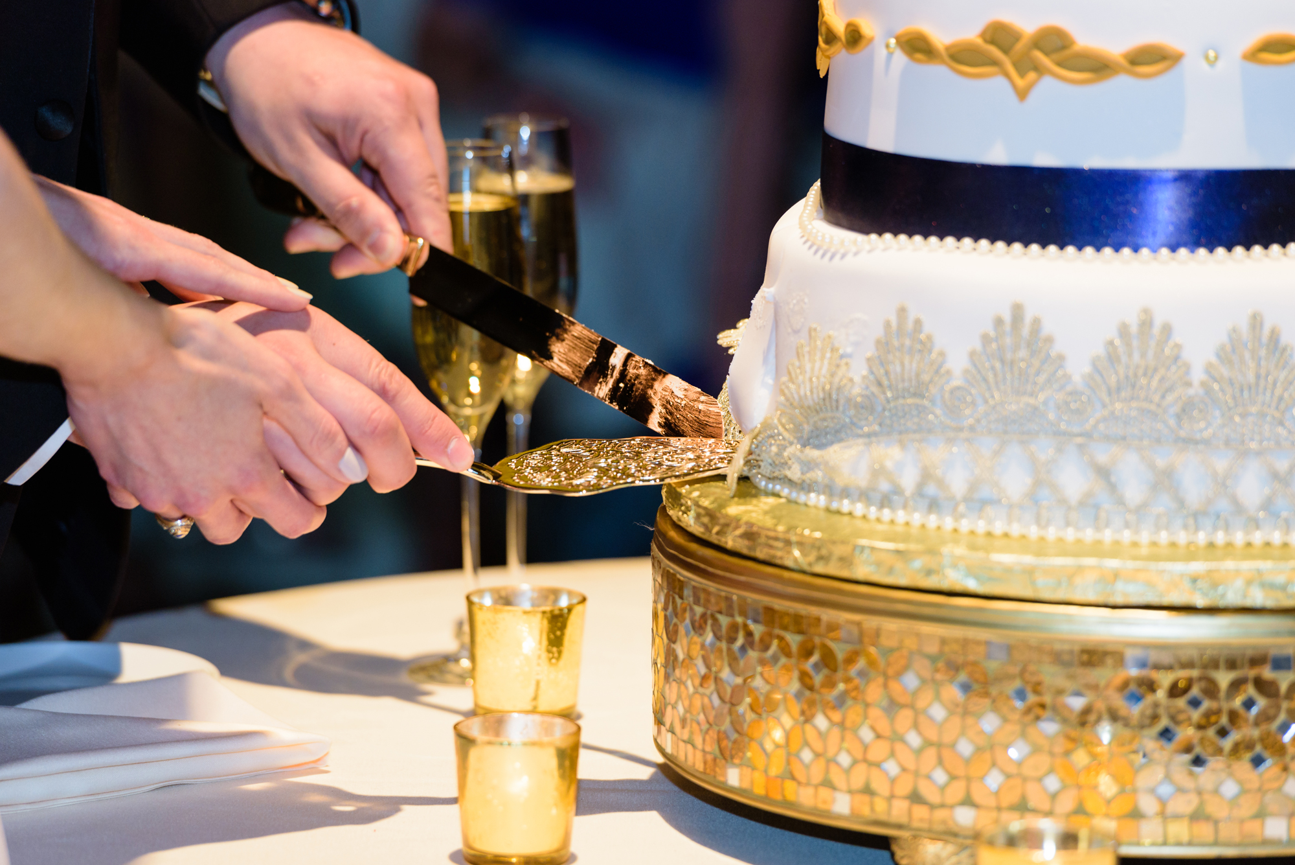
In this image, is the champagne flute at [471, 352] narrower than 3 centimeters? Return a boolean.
false
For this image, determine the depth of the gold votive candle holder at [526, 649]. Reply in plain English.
Measured from the camera, the gold votive candle holder at [526, 649] is 87.3 centimeters away.
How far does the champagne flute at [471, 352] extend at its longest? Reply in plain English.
Based on the photo, the length of the champagne flute at [471, 352] is estimated at 26.1 centimeters.
